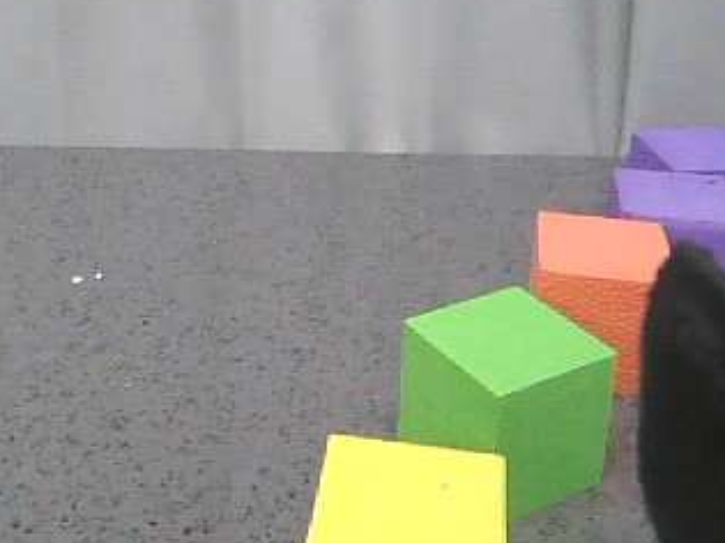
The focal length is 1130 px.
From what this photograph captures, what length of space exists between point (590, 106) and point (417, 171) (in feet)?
0.42

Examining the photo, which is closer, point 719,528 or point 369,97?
point 719,528

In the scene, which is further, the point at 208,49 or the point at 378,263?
the point at 208,49

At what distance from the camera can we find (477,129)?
77.4 centimetres

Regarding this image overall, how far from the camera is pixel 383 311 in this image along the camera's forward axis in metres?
0.59

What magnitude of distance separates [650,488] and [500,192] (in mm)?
628

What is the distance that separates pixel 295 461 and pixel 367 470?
0.351 ft

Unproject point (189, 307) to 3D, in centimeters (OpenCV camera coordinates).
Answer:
(-8.9, 1.8, 58.6)

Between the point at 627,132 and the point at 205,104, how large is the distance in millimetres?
288

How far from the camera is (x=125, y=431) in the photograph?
49.5cm

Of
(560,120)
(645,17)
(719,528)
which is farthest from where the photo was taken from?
(560,120)

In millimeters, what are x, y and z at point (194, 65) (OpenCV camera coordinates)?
(-113, -138, 748)

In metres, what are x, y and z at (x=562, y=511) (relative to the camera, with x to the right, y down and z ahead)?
(0.078, 0.093, 0.464)

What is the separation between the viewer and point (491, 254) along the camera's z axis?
65.3cm

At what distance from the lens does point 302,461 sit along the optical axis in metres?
0.48

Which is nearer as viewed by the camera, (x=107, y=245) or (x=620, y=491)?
(x=620, y=491)

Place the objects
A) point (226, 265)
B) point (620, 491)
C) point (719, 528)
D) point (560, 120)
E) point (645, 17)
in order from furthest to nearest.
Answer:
point (560, 120), point (645, 17), point (226, 265), point (620, 491), point (719, 528)

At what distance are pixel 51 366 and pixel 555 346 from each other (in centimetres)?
23.7

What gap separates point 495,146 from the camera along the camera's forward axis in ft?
2.56

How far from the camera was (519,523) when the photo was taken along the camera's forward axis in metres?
0.46

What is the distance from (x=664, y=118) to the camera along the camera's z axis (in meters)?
0.76

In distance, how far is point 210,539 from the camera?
0.44 metres

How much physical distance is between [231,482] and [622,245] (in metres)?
0.21
